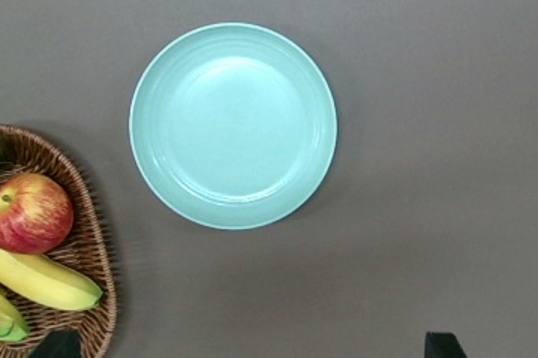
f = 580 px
The left/right gap between the gripper fingers and the mint-green plate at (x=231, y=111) measures 0.048 metres left.
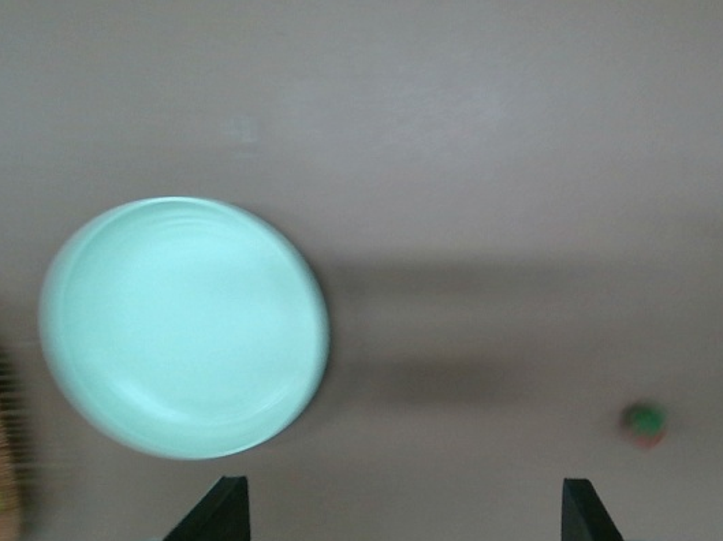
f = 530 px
The left/right gap between the gripper fingers and the pale mint-green plate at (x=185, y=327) measures 0.187 metres left.
